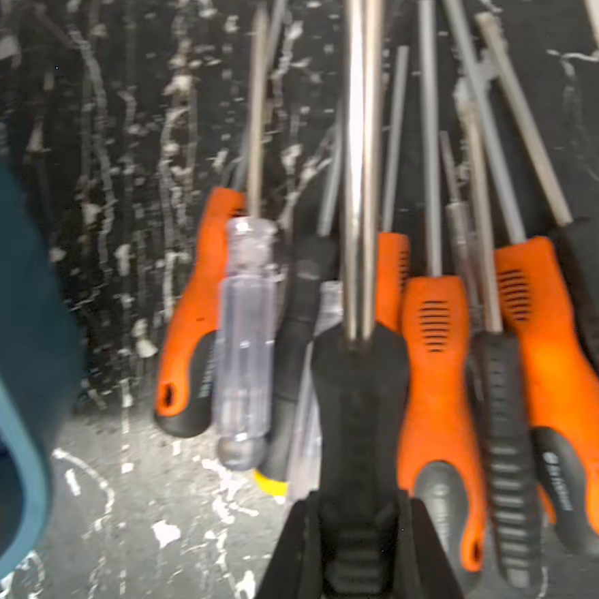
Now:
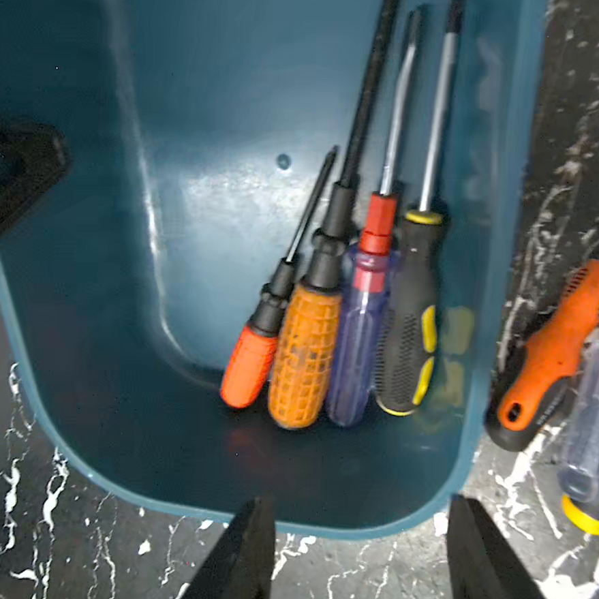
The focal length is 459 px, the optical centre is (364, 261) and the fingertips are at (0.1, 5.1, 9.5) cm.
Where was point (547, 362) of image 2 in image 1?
[187, 322]
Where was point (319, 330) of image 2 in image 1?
out of view
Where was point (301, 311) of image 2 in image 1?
out of view
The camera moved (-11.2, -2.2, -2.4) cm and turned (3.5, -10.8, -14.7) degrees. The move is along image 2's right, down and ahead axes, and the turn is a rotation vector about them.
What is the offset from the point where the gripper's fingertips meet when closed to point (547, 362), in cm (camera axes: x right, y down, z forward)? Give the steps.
Match in image 1: (187, 322)
Lens distortion: small
With the camera's turn undone = (187, 322) rotated by (-3.5, 10.8, 14.7) degrees = (267, 312)
Parallax in x = 267 − 547 = -280 px
Pixels from centre = 267 − 364 = -97 px
Depth = (focal length × move right − pixels from centre × move ahead) ÷ parallax = (459 × (-11.2) − (-97) × (-2.4)) ÷ (-280) = (-5140.8 − 232.8) ÷ (-280) = -5373.6 ÷ (-280) = 19.2 cm
Right of the camera ≈ 7.7 cm
Down from the camera ≈ 4.0 cm
Offset = (right, down, depth) − fingertips = (7.7, 4.0, 19.2) − (0.1, 5.1, 9.5) = (7.6, -1.1, 9.7) cm
Would the fingertips close on that exact spot? no
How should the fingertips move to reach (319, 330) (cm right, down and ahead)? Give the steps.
Match in image 1: out of view, so can't triangulate
Estimated depth ≈ 20.0 cm
Right of the camera ≈ -2.0 cm
Down from the camera ≈ 2.8 cm
Offset = (right, down, depth) − fingertips = (-2.0, 2.8, 20.0) − (0.1, 5.1, 9.5) = (-2.1, -2.3, 10.5) cm
Would the fingertips close on that exact spot? no
